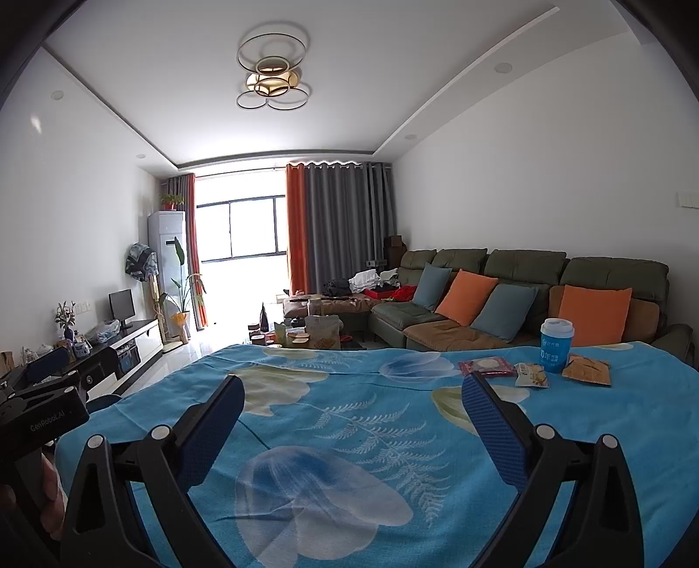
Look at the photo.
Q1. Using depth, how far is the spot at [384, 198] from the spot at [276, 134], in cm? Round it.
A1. 193 centimetres

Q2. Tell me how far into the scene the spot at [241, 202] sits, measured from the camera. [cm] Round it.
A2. 369 centimetres

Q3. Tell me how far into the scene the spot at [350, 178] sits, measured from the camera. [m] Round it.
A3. 3.74 metres

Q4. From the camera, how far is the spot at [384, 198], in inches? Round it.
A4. 154 inches

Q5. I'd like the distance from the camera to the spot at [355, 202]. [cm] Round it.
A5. 382 centimetres

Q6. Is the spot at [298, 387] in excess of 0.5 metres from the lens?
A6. no

